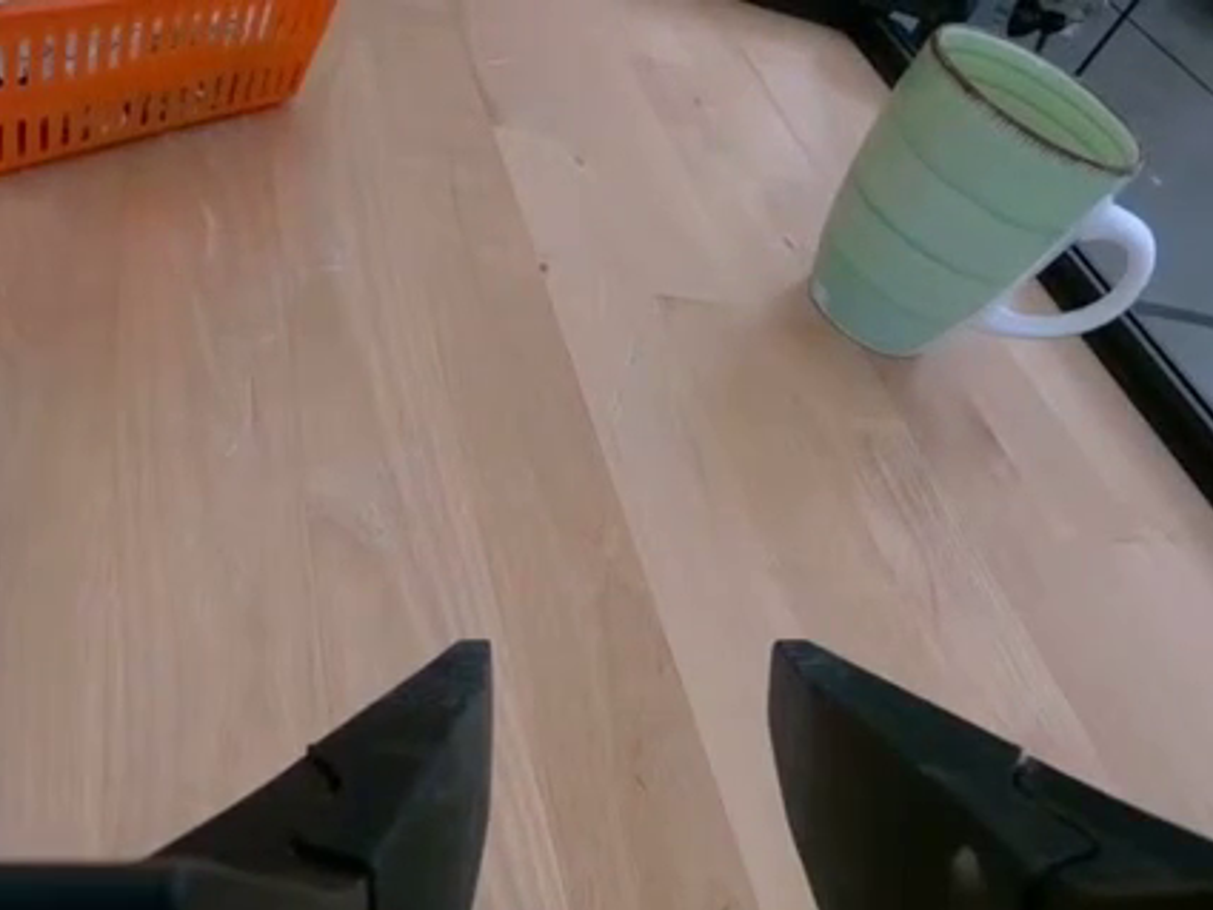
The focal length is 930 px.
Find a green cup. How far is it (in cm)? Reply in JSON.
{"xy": [994, 166], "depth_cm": 30.9}
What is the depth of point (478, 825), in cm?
9.5
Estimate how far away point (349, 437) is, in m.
0.260
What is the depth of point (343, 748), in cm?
7.6
